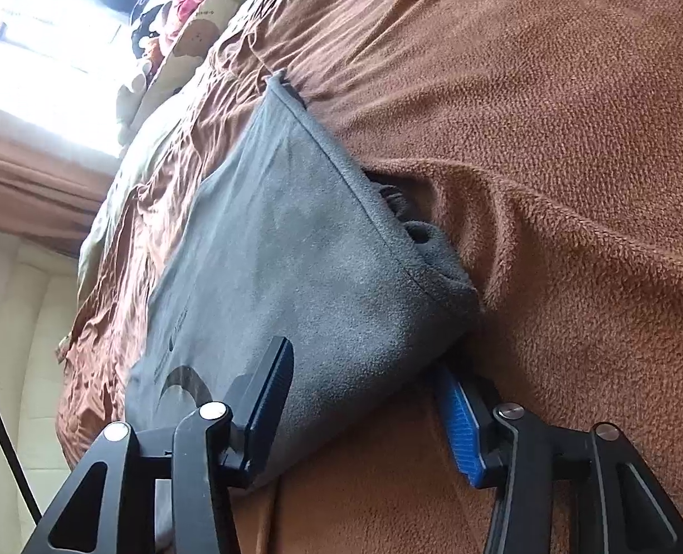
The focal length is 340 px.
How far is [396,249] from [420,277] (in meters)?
0.01

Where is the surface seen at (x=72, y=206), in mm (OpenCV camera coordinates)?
(-1388, -333, 1371)

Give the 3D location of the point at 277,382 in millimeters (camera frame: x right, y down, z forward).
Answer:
(-20, 33, 105)

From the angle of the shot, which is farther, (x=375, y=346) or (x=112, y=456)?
(x=375, y=346)

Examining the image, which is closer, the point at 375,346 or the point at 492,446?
the point at 492,446

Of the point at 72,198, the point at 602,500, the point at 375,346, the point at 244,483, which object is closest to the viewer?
the point at 602,500

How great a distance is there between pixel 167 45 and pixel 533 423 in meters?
1.96

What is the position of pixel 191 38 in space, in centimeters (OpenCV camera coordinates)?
(-75.4, -114.2, 129.7)

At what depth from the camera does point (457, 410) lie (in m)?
0.09

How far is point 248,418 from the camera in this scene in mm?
85

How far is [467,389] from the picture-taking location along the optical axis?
93 mm

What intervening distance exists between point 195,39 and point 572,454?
1890 millimetres

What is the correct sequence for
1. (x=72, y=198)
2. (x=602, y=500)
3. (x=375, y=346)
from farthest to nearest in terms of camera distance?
(x=72, y=198)
(x=375, y=346)
(x=602, y=500)

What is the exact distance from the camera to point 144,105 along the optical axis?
1443 millimetres

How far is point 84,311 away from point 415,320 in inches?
57.19

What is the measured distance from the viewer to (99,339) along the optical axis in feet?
3.37

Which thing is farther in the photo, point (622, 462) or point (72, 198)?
point (72, 198)

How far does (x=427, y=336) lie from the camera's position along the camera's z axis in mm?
106

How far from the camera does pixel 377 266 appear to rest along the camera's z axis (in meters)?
0.12

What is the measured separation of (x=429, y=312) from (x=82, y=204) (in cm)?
190.3

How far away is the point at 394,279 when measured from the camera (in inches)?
4.52

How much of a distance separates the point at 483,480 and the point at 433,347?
4.7cm

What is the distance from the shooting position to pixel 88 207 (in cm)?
141.9
